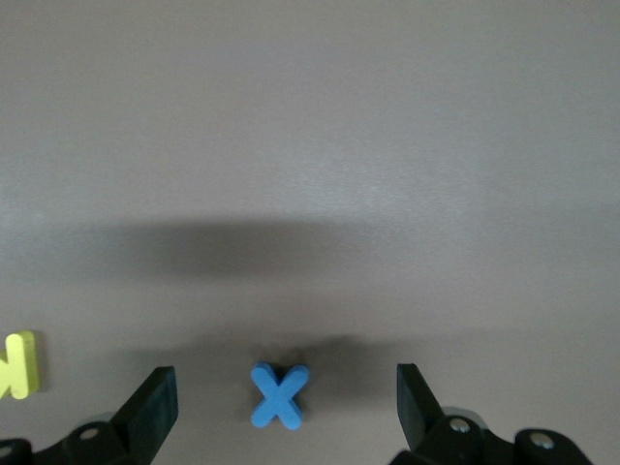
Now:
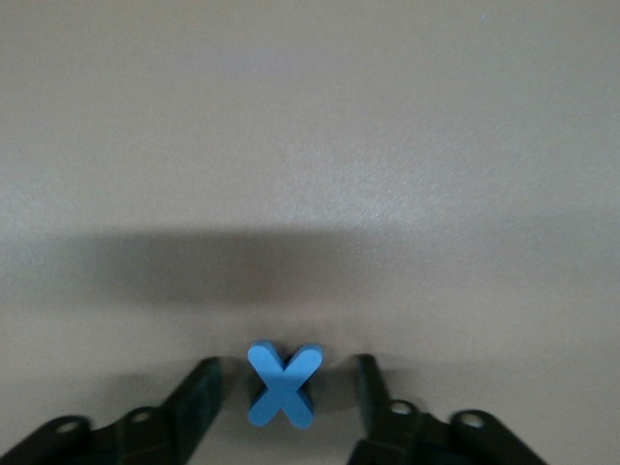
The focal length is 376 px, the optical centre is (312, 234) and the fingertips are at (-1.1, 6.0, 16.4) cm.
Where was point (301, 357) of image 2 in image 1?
[292, 376]
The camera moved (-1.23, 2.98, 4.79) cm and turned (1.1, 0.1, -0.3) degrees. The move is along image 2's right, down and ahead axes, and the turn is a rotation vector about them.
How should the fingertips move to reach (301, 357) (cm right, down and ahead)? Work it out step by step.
Same point in image 1: (292, 376)
Lens distortion: small
Without the rotation = (292, 376) rotated by (-1.1, -0.1, 0.3) degrees = (290, 384)
Parallax in y = 384 - 357 = 27 px
Pixels from centre = 384 - 234 = 150 px
Depth = (focal length * move down - pixels from centre * move ahead) / parallax = (376 * 2.98 - 150 * 4.79) / 27 = (1120.48 - 718.5) / 27 = 401.98 / 27 = 14.9 cm
Right of the camera = (x - centre x) * depth / focal length = (301 - 312) * 14.9 / 376 = -0.4 cm
Down from the camera = (y - centre y) * depth / focal length = (357 - 234) * 14.9 / 376 = 4.9 cm
From the fingertips = (right, down, depth) - fingertips = (-0.4, 4.9, 14.9) - (-1.1, 6.0, 16.4) = (0.7, -1.1, -1.5) cm
Between the fingers? maybe
